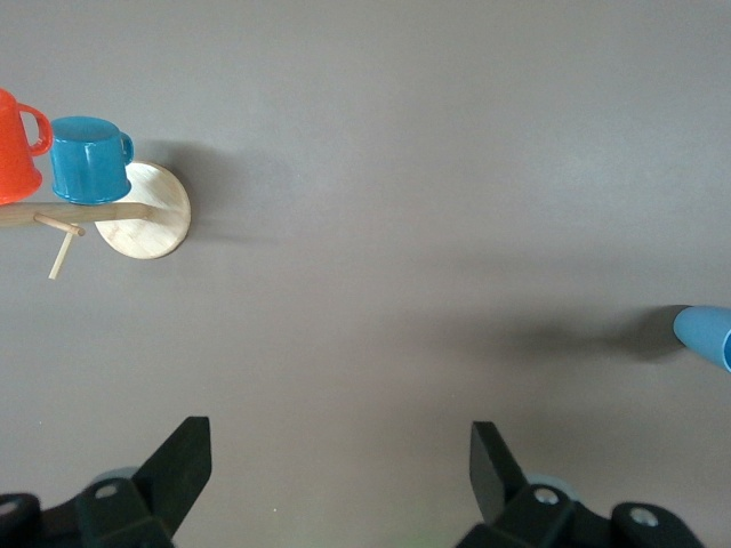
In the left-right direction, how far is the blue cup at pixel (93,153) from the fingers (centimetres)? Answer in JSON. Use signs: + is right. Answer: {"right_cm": -26.6}
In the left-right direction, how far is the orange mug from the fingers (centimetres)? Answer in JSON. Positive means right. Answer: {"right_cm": -25.9}
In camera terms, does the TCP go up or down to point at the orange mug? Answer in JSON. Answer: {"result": "up"}
